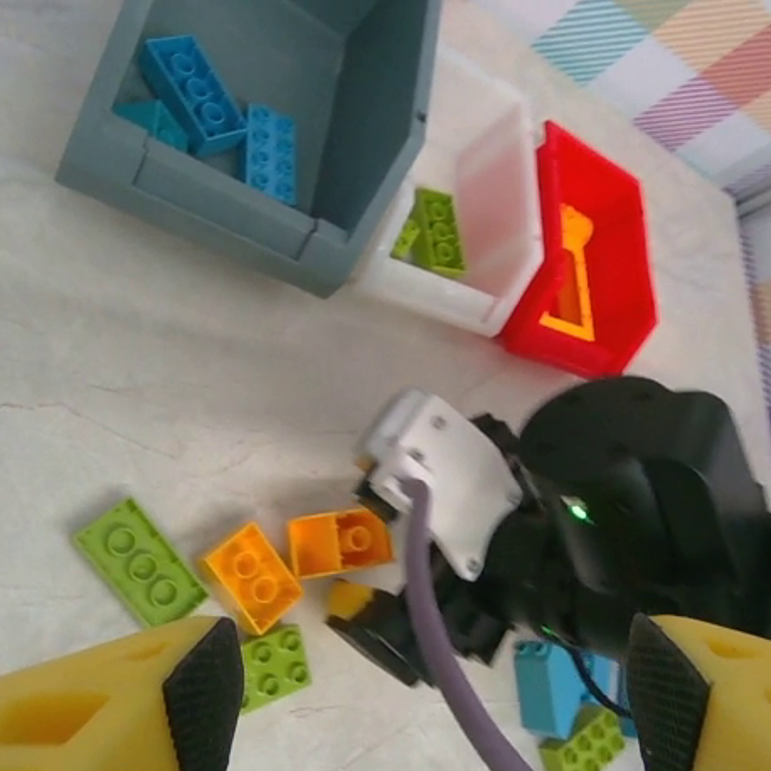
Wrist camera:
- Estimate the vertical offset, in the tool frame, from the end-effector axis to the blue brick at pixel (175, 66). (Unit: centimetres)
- The gripper's vertical error to the blue brick at pixel (175, 66), expressed in its own frame, is 8.0 centimeters up.
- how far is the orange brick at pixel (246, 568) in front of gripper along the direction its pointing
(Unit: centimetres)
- Looking down the gripper's axis, the fingertips are behind the orange brick at pixel (246, 568) by 19.8 centimeters.
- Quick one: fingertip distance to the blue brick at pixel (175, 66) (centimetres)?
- The distance separating the blue brick at pixel (175, 66) from the fingertips is 39.0 centimeters.
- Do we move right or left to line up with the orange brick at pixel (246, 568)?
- To line up with the orange brick at pixel (246, 568), the gripper must shift left.
